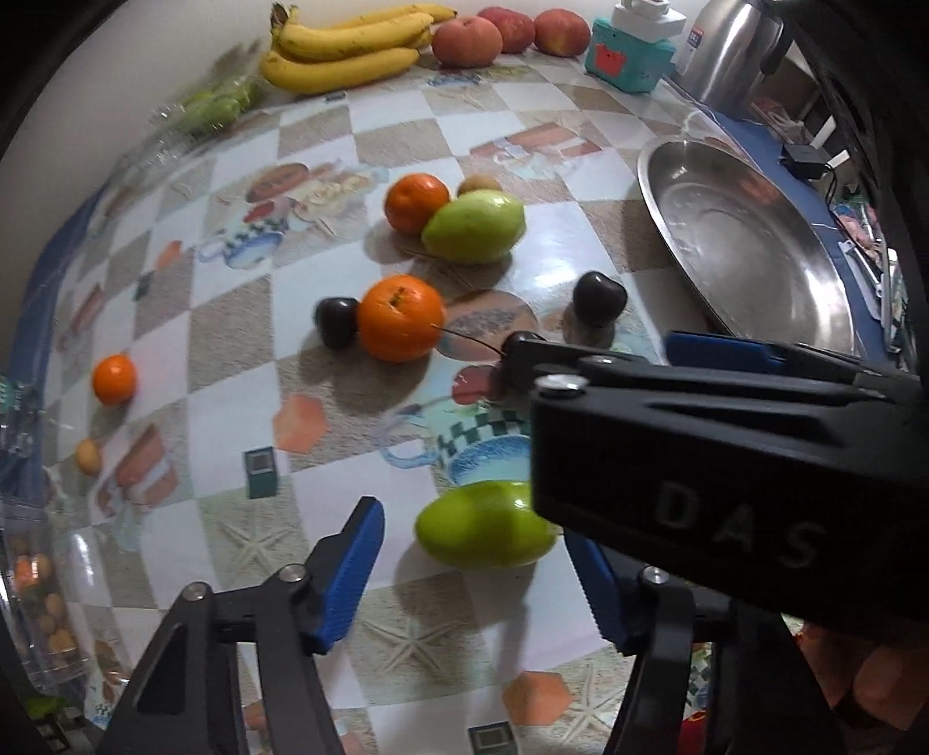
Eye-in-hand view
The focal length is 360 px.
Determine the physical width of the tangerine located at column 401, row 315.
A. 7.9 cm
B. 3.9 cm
B
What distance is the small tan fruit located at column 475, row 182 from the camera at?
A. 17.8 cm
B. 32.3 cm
A
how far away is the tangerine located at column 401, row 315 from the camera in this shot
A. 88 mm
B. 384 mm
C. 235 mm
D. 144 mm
D
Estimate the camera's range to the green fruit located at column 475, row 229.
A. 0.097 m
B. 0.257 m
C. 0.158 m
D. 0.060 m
C
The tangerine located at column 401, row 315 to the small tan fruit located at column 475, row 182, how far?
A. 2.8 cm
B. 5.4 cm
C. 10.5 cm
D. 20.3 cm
C
